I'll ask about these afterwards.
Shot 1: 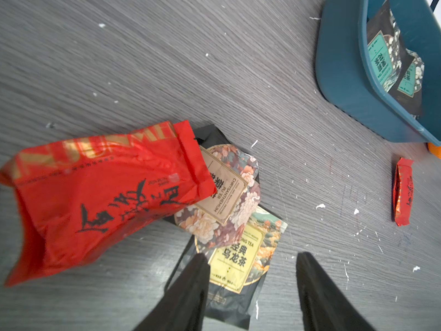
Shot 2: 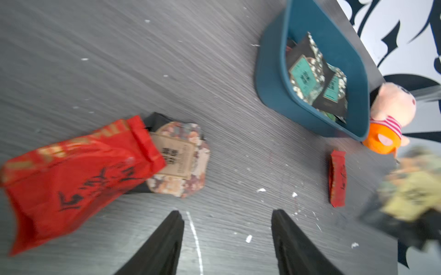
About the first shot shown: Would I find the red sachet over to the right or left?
left
